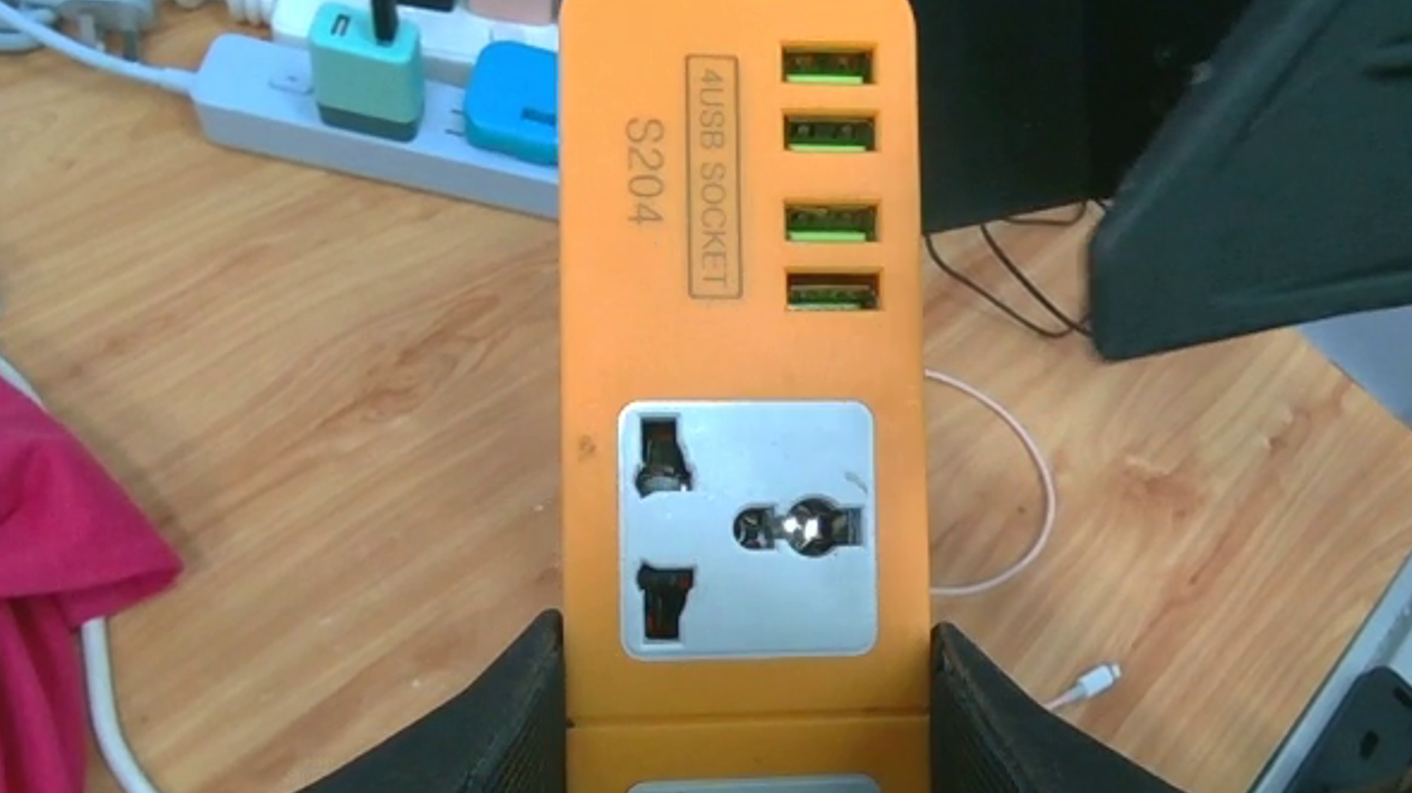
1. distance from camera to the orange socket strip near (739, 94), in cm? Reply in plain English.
In camera coordinates, the orange socket strip near (739, 94) has a depth of 13.6 centimetres.
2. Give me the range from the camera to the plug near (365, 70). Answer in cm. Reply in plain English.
The plug near (365, 70) sits 41.5 centimetres from the camera.
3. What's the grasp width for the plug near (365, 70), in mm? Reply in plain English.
A grasp on the plug near (365, 70) requires a jaw opening of about 45 millimetres.
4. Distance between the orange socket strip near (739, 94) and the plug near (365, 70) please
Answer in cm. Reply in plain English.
Measured in 3D, the distance from the orange socket strip near (739, 94) to the plug near (365, 70) is 34.4 centimetres.
